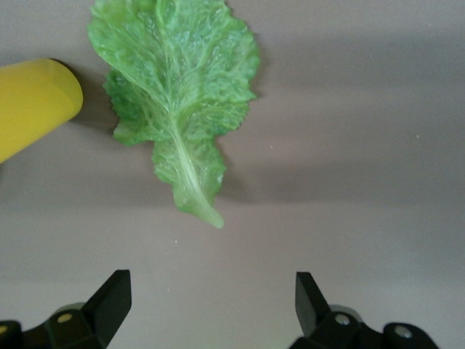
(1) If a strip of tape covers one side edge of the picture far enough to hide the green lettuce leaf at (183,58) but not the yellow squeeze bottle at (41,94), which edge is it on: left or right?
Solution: Right.
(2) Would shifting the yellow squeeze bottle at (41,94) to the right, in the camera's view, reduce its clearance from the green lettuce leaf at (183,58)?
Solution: Yes.
